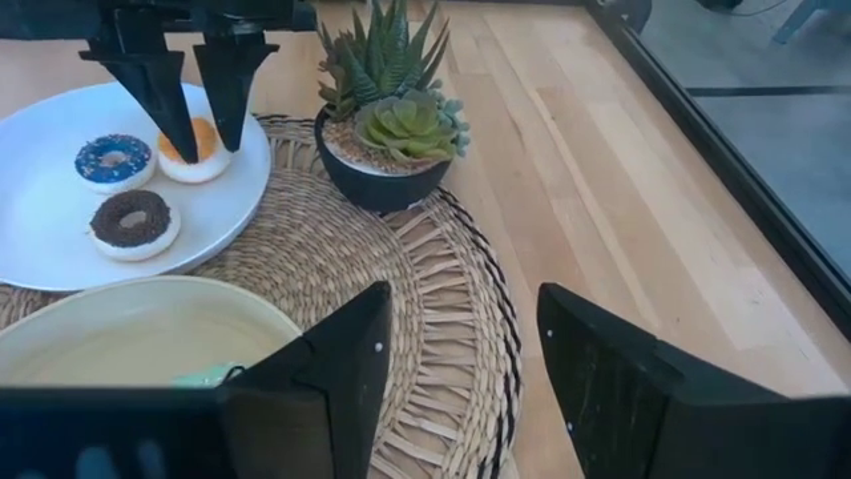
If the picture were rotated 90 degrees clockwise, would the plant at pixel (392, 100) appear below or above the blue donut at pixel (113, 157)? below
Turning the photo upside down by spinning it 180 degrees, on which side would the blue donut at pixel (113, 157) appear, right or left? right
